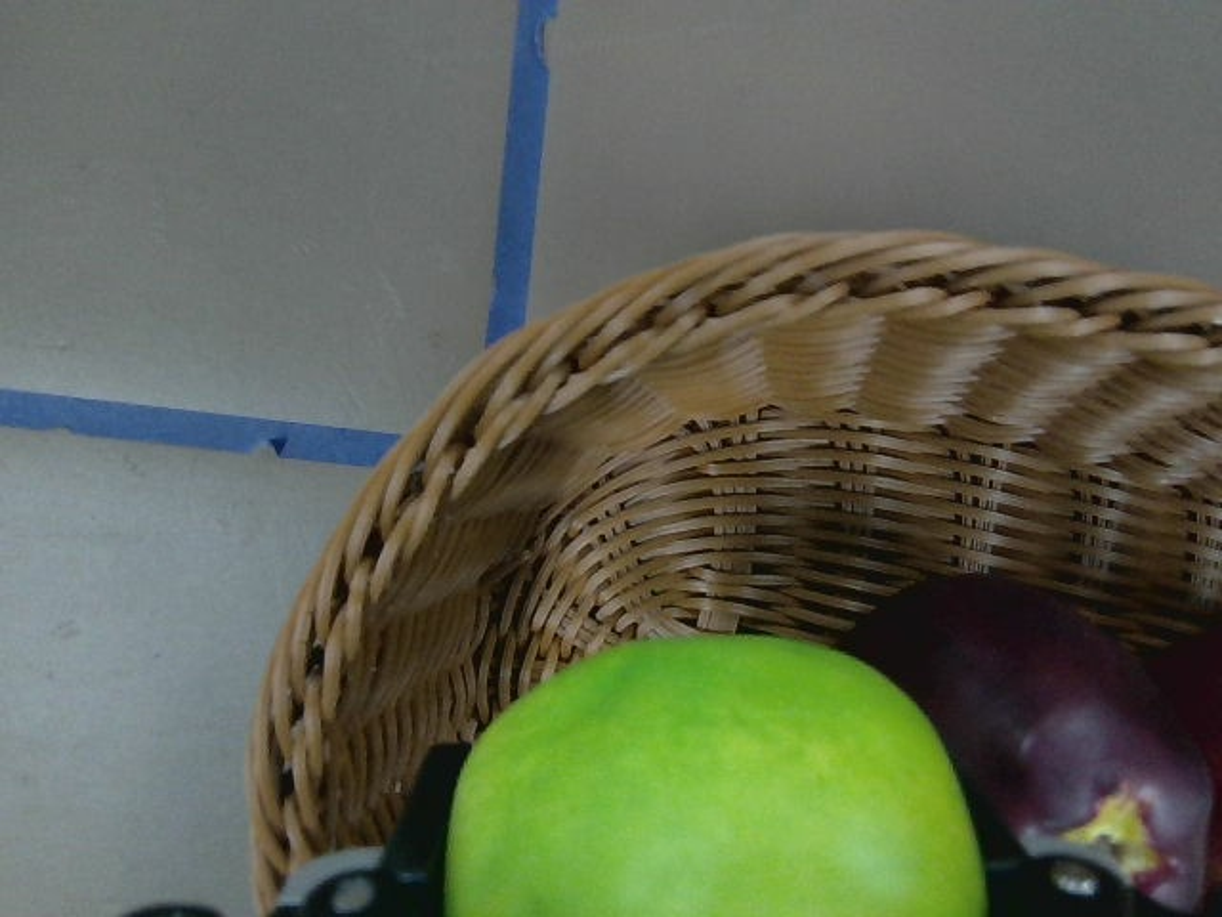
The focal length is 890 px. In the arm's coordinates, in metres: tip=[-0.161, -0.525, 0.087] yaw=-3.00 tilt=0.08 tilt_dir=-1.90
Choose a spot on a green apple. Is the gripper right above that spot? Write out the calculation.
Green apple: at (716, 784)
Where the gripper would land: (680, 778)
Error right in the image ≈ 0.002 m
Error up in the image ≈ 0.013 m
Image right, in the arm's axes = (cos(yaw), sin(yaw)) = (cos(-3.00), sin(-3.00)) = (-0.990, -0.141)
Image up, in the arm's axes = (-sin(yaw), cos(yaw)) = (0.141, -0.990)
Move = error right * image right + error up * image up = 0.002 * (-0.990, -0.141) + 0.013 * (0.141, -0.990) = (0.000, -0.013) m
Goal = tip + move = (-0.161, -0.525) + (0.000, -0.013) = (-0.161, -0.538) m
Length of the move = sqrt(0.000^2 + (-0.013)^2) = 0.013 m
Lined up (within 0.02 m)? 0.013 < 0.02, so yes
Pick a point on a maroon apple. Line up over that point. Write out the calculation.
Maroon apple: at (1041, 717)
Where the gripper would land: (680, 778)
Error right in the image ≈ 0.071 m
Error up in the image ≈ 0.005 m
Image right, in the arm's axes = (cos(yaw), sin(yaw)) = (cos(-3.00), sin(-3.00)) = (-0.990, -0.141)
Image up, in the arm's axes = (-sin(yaw), cos(yaw)) = (0.141, -0.990)
Move = error right * image right + error up * image up = 0.071 * (-0.990, -0.141) + 0.005 * (0.141, -0.990) = (-0.070, -0.015) m
Goal = tip + move = (-0.161, -0.525) + (-0.070, -0.015) = (-0.231, -0.540) m
Length of the move = sqrt((-0.070)^2 + (-0.015)^2) = 0.072 m
Already lined up (within 0.02 m)? 0.072 >= 0.02, so no
